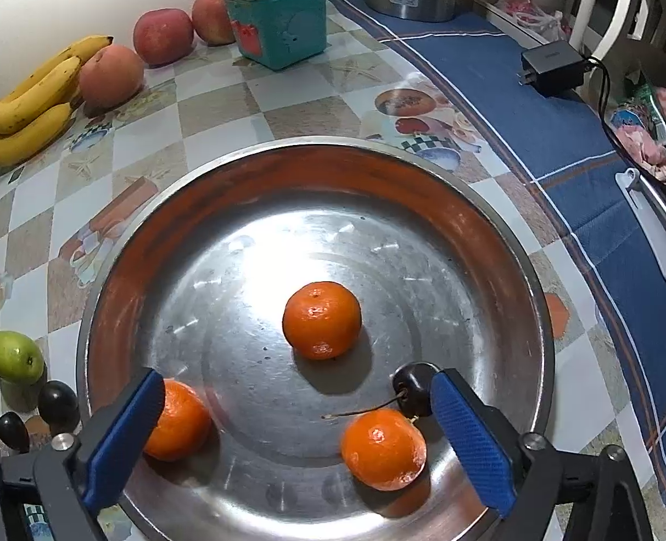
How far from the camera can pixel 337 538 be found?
12.3 cm

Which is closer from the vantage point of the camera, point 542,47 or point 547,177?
point 547,177

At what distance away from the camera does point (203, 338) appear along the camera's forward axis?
170mm

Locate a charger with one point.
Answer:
[552,63]

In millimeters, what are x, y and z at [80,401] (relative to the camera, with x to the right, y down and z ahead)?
(-122, 65, 122)

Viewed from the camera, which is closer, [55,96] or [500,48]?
[55,96]

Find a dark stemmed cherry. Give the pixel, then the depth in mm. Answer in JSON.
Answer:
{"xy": [413, 385], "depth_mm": 141}

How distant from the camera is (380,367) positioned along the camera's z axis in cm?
16.4

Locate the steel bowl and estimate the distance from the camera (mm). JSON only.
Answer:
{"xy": [313, 144], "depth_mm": 185}

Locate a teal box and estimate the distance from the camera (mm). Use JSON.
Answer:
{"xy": [280, 28], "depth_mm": 237}

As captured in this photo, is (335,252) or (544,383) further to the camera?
(335,252)

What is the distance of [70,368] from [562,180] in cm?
38.2

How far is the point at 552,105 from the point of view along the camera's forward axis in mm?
266

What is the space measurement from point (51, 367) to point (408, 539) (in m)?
0.234

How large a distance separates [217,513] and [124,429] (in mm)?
94

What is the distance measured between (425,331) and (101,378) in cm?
17.1

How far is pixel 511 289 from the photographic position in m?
0.155

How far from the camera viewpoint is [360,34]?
31.0cm

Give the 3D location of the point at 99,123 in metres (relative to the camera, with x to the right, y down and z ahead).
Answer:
(-0.233, -0.154, 0.259)

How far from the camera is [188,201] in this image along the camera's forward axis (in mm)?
179

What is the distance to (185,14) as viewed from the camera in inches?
10.96
